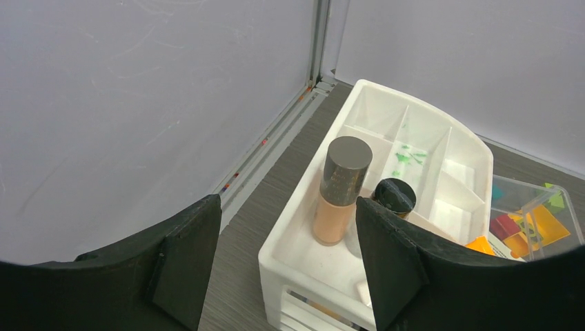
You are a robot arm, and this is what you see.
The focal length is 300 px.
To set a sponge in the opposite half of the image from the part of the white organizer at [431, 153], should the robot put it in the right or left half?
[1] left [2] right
[1] left

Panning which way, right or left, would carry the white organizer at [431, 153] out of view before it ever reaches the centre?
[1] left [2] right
[1] left

